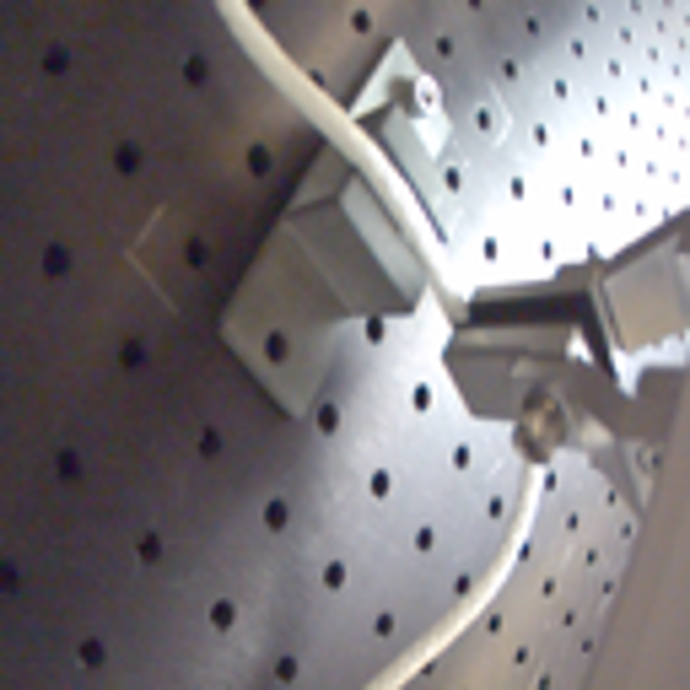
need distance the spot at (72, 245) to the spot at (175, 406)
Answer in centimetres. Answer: Roughly 3.7 centimetres in a straight line.
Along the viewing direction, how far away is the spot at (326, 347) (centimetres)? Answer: 14.9 centimetres or so.
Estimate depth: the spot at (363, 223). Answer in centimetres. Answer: It's about 12.5 centimetres away.
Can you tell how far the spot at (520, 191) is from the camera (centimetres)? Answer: 20.5 centimetres from the camera.
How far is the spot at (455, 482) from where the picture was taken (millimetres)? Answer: About 184 millimetres from the camera.
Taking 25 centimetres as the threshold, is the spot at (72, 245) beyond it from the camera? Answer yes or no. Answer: no
